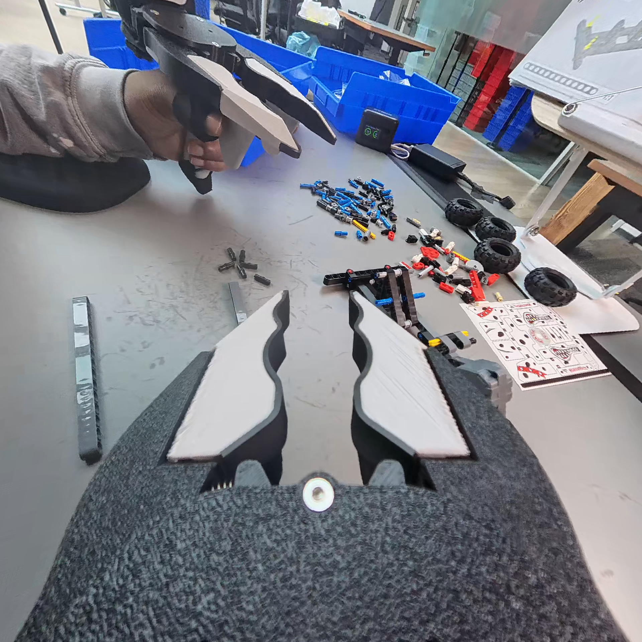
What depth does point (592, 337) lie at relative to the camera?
32.3cm

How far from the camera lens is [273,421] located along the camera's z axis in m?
0.070

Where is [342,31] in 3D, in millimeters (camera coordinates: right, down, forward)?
(182, -2408, 2241)

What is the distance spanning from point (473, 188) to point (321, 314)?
505 mm

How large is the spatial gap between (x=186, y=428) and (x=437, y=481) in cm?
6.0

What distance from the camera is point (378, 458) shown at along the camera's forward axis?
0.073 meters

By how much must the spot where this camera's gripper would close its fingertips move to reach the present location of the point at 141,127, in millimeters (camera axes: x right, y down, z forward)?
(-168, -166, 99)

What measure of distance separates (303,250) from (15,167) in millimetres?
278

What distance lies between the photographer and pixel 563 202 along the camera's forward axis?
298.1 cm

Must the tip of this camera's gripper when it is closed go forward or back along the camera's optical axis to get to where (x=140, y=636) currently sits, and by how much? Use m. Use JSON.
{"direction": "back", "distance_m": 0.116}

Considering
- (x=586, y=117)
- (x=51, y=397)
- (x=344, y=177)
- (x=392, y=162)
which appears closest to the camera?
(x=51, y=397)

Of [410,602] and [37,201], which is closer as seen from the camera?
[410,602]

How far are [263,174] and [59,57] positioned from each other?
0.217 metres

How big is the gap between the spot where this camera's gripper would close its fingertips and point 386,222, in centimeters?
27.1

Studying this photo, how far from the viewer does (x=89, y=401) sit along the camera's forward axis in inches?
6.22

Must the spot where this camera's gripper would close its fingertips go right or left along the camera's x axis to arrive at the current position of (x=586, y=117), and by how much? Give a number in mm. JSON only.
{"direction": "right", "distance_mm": 284}

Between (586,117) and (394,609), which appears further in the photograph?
(586,117)

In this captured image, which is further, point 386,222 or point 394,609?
point 386,222

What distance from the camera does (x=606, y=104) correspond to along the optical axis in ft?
0.943

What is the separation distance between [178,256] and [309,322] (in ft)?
0.460

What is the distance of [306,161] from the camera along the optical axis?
455 mm

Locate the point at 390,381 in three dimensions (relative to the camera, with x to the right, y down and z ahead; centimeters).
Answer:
(2.1, 1.8, 8.2)

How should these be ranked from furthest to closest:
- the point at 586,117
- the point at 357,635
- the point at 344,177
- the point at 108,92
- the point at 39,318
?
1. the point at 344,177
2. the point at 586,117
3. the point at 108,92
4. the point at 39,318
5. the point at 357,635

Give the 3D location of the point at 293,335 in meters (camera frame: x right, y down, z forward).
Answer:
(-0.023, 0.012, 0.229)

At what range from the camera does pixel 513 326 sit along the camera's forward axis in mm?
303

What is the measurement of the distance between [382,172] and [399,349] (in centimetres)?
50.5

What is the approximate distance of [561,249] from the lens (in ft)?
5.418
